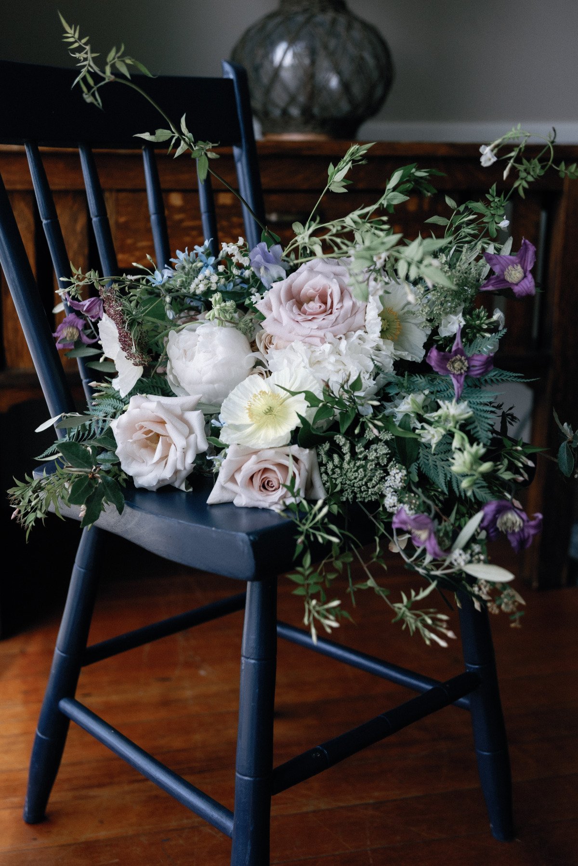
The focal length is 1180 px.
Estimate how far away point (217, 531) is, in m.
1.320
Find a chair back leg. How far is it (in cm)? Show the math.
Position in the image: (63, 677)
Endpoints: (32, 822), (95, 526)
Span in pixels = √((95 − 32)² + (822 − 526)²) = 303 px
Real span ≈ 44.5 cm
Distance from the camera = focal length × real span / span in pixels = 1180 × 44.5 / 303 = 173.3 cm
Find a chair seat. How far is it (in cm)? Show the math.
Position in the image: (200, 531)
Endpoints: (34, 473), (291, 551)
Span in pixels = √((291 − 34)² + (551 − 473)²) = 269 px
Real span ≈ 30.8 cm
Distance from the camera = focal length × real span / span in pixels = 1180 × 30.8 / 269 = 135.1 cm
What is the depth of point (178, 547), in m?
1.365
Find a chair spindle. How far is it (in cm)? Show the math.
Position in the image: (53, 237)
Endpoints: (32, 144), (89, 401)
Span in pixels = √((89 − 32)² + (401 − 144)²) = 263 px
Real span ≈ 36.8 cm
Distance from the camera = focal length × real span / span in pixels = 1180 × 36.8 / 263 = 165.1 cm
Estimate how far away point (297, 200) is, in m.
2.296
